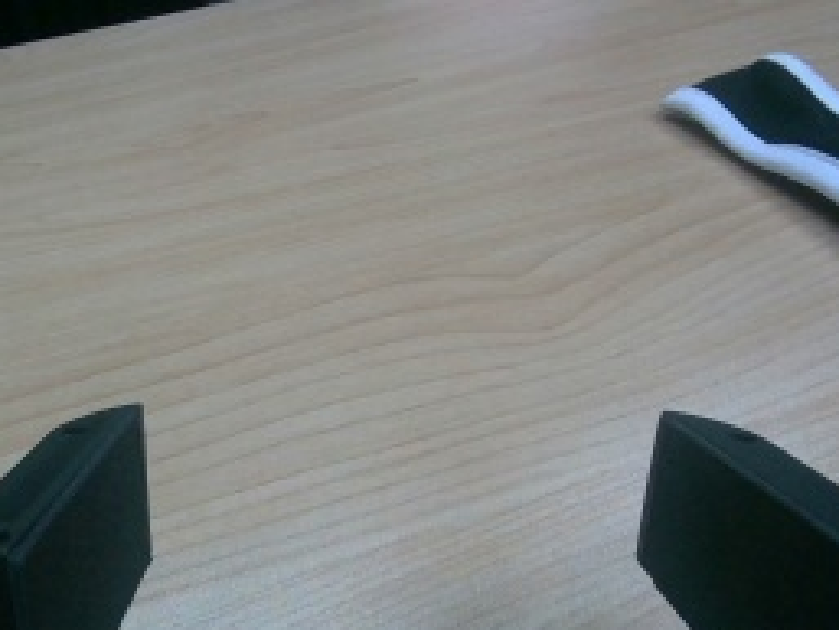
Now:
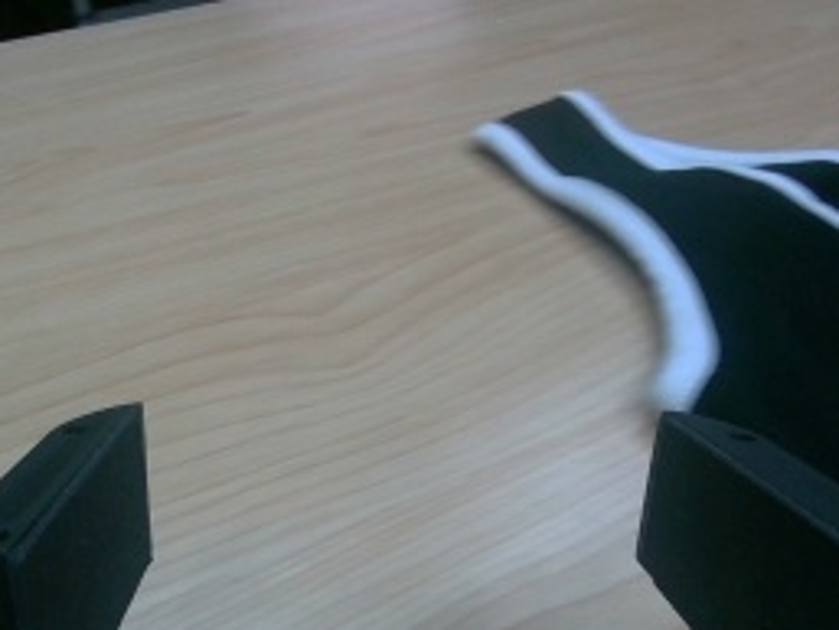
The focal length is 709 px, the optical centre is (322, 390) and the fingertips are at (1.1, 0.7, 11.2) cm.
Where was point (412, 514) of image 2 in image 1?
[633, 478]
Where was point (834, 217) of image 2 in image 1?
out of view
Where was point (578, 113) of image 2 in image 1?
[785, 77]
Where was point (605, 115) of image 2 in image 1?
[817, 80]
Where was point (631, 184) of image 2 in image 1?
out of view
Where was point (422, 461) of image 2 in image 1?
[640, 427]
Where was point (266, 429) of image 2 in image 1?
[468, 386]
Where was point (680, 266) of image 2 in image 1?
out of view
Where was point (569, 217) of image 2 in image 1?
[781, 185]
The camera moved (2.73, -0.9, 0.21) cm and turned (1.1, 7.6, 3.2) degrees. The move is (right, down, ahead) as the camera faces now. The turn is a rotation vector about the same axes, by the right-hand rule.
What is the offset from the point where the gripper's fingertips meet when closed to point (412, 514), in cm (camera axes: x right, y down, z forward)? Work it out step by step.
Same point in image 1: (633, 478)
Lens distortion: small
With the camera's turn undone = (633, 478) rotated by (-1.1, -7.6, -3.2) degrees = (532, 473)
Parallax in x = 532 - 412 = 120 px
Pixels from centre = 532 - 322 = 210 px
Depth = (focal length · move right - pixels from centre · move ahead) / parallax = (709 · 2.73 - 210 · 0.21) / 120 = (1935.57 - 44.1) / 120 = 1891.47 / 120 = 15.8 cm
Right of the camera = (x - centre x) · depth / focal length = (412 - 322) · 15.8 / 709 = 2.0 cm
Down from the camera = (y - centre y) · depth / focal length = (514 - 390) · 15.8 / 709 = 2.8 cm
Offset = (right, down, depth) - fingertips = (2.0, 2.8, 15.8) - (1.1, 0.7, 11.2) = (0.9, 2.1, 4.6) cm
Between the fingers? no
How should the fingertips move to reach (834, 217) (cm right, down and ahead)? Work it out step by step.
Same point in image 1: out of view, so can't triangulate
Depth by eye ≈ 21.9 cm
Right of the camera ≈ 16.0 cm
Down from the camera ≈ -5.4 cm
Offset = (right, down, depth) - fingertips = (16.0, -5.4, 21.9) - (1.1, 0.7, 11.2) = (14.9, -6.1, 10.7) cm
Between the fingers? no
